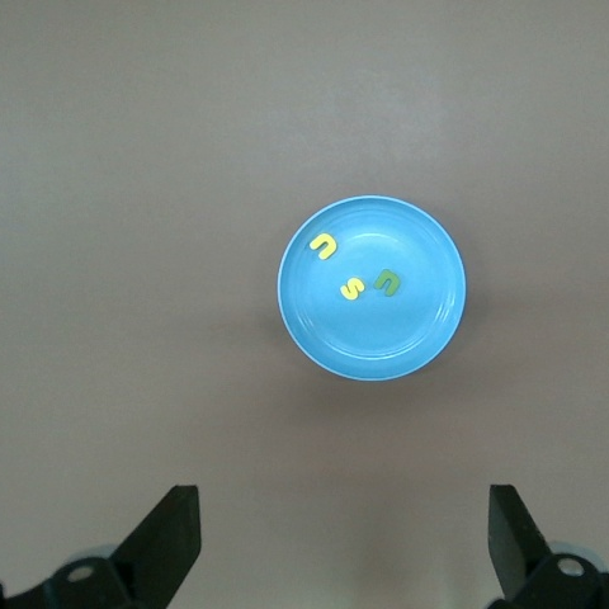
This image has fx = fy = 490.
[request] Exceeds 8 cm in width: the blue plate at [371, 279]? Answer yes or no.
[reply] yes
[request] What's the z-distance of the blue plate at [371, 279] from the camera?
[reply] around 53.4 cm
